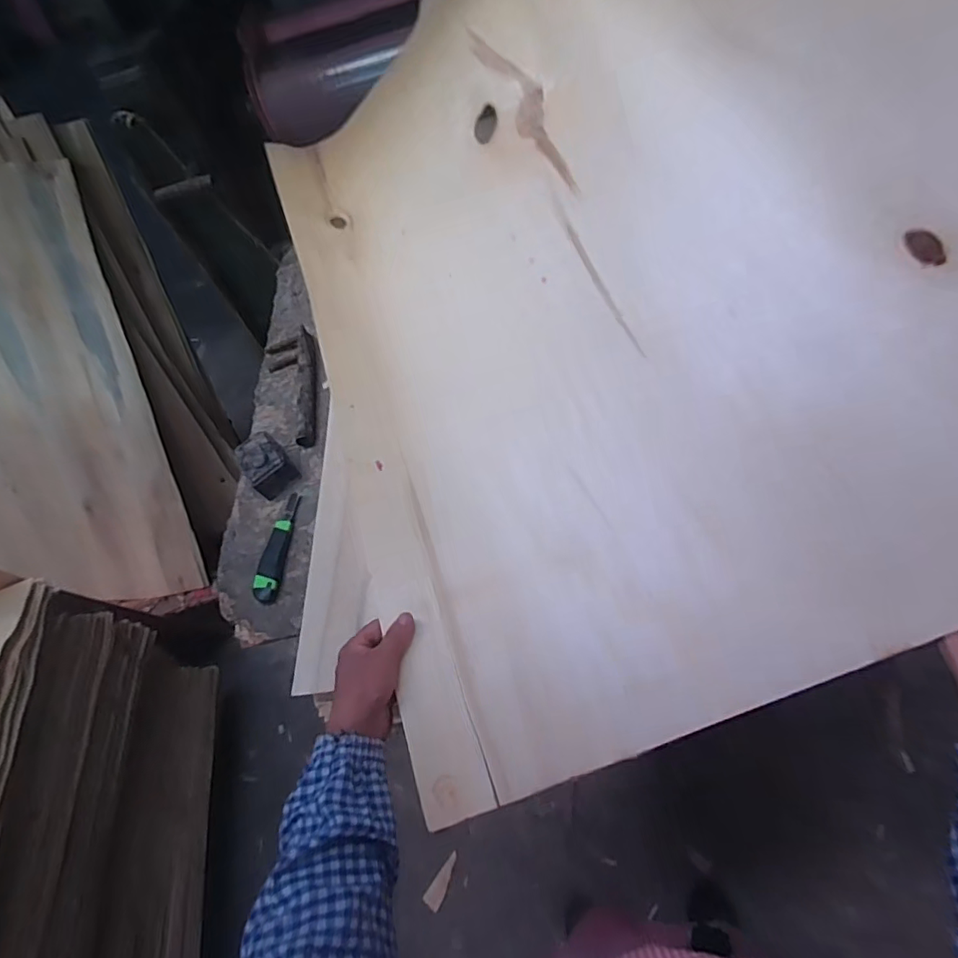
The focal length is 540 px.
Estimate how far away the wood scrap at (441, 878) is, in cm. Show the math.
Edge pixels: (456, 853), (428, 908)
Physical size across the view ≈ 13.8 cm
Size in the image = √((456 − 428)² + (908 − 853)²) = 62 px
Distance = focal length × physical size / size in the image = 540 × 13.8 / 62 = 120.2 cm
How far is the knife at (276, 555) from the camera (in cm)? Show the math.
Edge pixels: (293, 492), (261, 603)
Physical size across the view ≈ 19.5 cm
Size in the image = √((293 − 261)² + (603 − 492)²) = 116 px
Distance = focal length × physical size / size in the image = 540 × 19.5 / 116 = 90.8 cm
